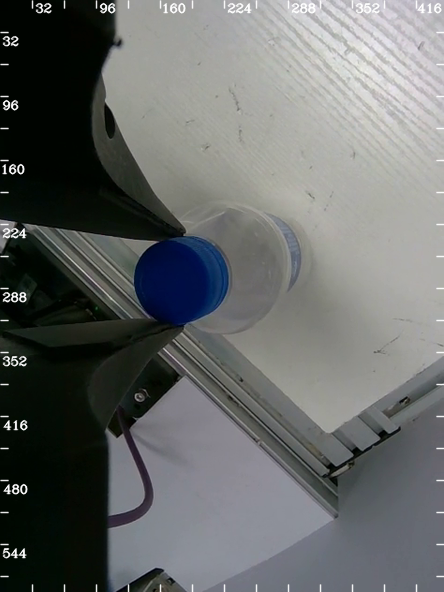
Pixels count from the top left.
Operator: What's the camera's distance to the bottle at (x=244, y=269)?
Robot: about 17.1 cm
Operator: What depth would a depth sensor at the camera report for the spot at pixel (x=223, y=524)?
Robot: about 37.0 cm
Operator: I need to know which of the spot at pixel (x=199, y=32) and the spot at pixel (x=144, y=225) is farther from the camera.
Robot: the spot at pixel (x=199, y=32)
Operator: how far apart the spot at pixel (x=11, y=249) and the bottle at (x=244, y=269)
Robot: about 27.2 cm
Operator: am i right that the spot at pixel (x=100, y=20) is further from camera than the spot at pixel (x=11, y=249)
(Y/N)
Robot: N
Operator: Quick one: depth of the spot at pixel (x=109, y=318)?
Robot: about 33.3 cm
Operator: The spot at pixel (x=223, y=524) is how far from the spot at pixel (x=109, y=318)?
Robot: about 24.0 cm
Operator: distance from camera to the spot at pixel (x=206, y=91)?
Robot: about 25.4 cm
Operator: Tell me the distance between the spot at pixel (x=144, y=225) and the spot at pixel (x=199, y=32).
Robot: about 20.2 cm
